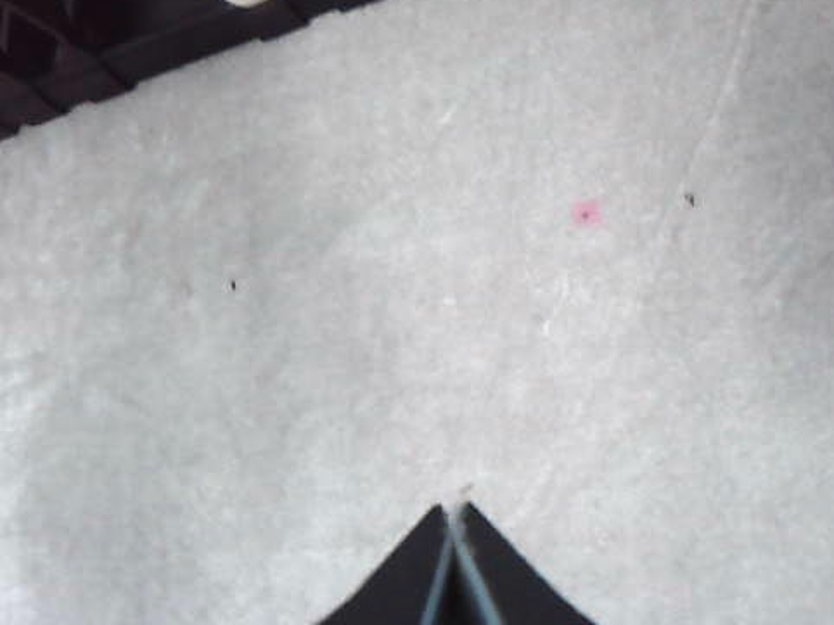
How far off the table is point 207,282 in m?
Roughly 0.000 meters.
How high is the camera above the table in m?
Roughly 0.283 meters.
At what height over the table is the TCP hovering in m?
Roughly 0.157 meters.
